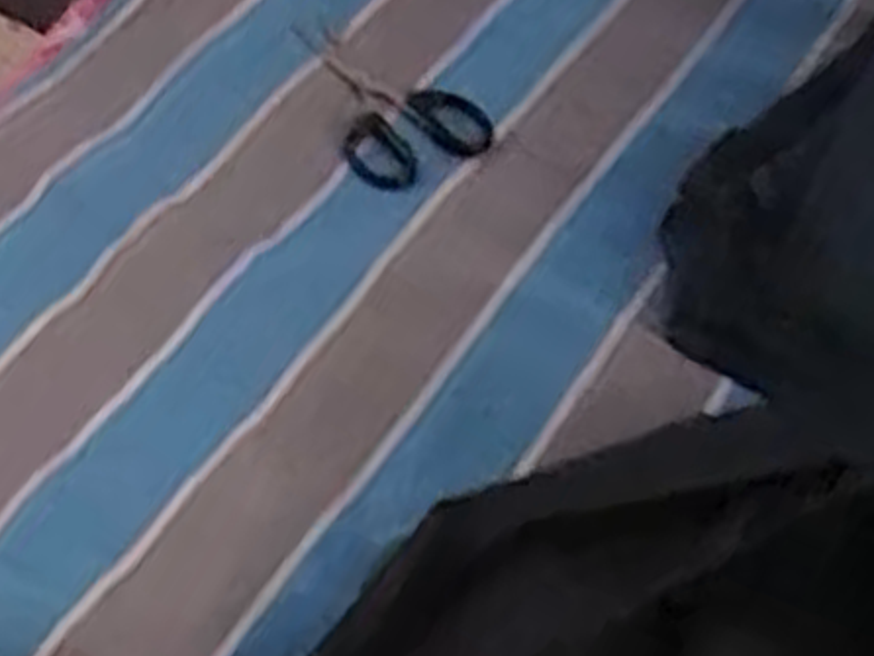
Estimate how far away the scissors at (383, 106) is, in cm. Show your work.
Edges: (296, 32), (497, 139)
Physical span across the line of sight ≈ 11.9 cm
Span in pixels = √((497 − 296)² + (139 − 32)²) = 228 px
Focal length ≈ 1490 px
Distance from the camera = focal length × physical span ÷ span in pixels = 1490 × 11.9 ÷ 228 = 77.8 cm
